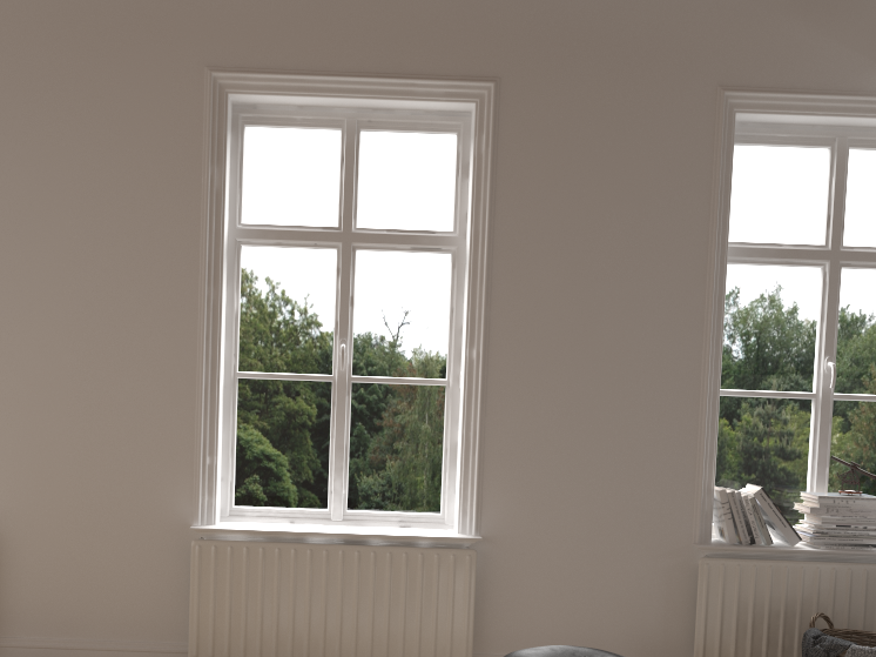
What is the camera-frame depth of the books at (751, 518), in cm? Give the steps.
Opposite edges: (740, 491), (760, 545)
Actual span across the line of sight ~ 25.3 cm
Span in the image = sqrt((760 - 740)**2 + (545 - 491)**2) = 58 px
Focal length ~ 1040 px
Depth = focal length * actual span / span in the image = 1040 * 25.3 / 58 = 453.7 cm
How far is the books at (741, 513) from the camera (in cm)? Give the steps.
Opposite edges: (733, 489), (748, 544)
Actual span across the line of sight ~ 25.2 cm
Span in the image = sqrt((748 - 733)**2 + (544 - 489)**2) = 57 px
Depth = focal length * actual span / span in the image = 1040 * 25.2 / 57 = 459.8 cm
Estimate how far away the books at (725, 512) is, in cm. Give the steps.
Opposite edges: (717, 486), (732, 544)
Actual span across the line of sight ~ 26.3 cm
Span in the image = sqrt((732 - 717)**2 + (544 - 486)**2) = 60 px
Depth = focal length * actual span / span in the image = 1040 * 26.3 / 60 = 455.9 cm
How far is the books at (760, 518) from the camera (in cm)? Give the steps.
Opposite edges: (750, 495), (767, 545)
Actual span across the line of sight ~ 23.1 cm
Span in the image = sqrt((767 - 750)**2 + (545 - 495)**2) = 53 px
Depth = focal length * actual span / span in the image = 1040 * 23.1 / 53 = 453.3 cm
